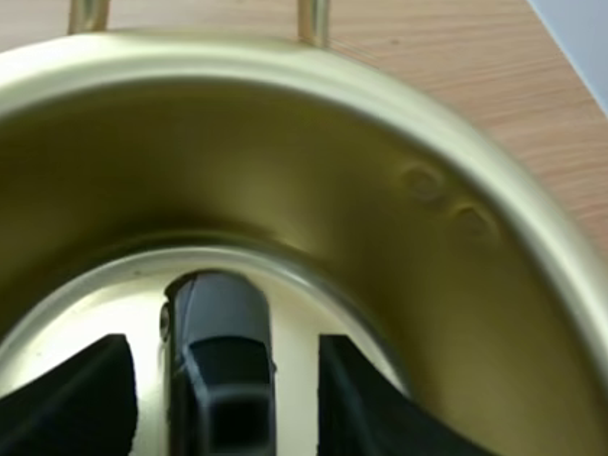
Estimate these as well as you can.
[request] Find the distance between the surface at x=595, y=47 and the camera.
[reply] 0.250 meters
[request] Compute the depth of the surface at x=385, y=64 in camera coordinates.
[reply] 0.229 meters
[request] Is the surface at x=191, y=26 farther from the camera than the surface at x=573, y=129, or is it the other way around?
[reply] the surface at x=573, y=129
[request] What is the distance between the camera and the surface at x=482, y=89?
[reply] 0.238 meters
[request] How long would a straight line from the surface at x=573, y=129 to the surface at x=385, y=64 be?
[reply] 0.088 meters
[request] What distance separates the surface at x=191, y=26 from the surface at x=482, y=89?
[reply] 0.124 meters
[request] Is the surface at x=123, y=404 at less than 0.05 meters from the camera?
[reply] no
[request] At what distance from the camera does the surface at x=387, y=67 appear?
[reply] 0.228 meters
